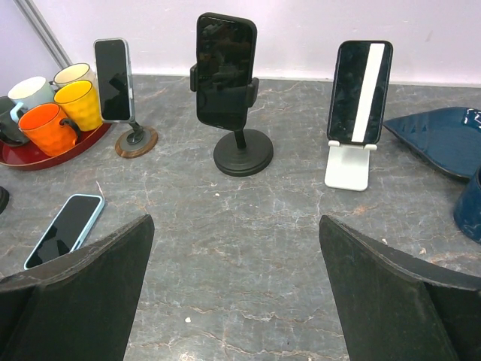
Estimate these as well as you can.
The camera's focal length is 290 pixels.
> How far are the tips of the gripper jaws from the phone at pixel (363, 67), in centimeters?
37.4cm
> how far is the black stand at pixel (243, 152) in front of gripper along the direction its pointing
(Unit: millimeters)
308mm
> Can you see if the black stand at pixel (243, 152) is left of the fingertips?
no
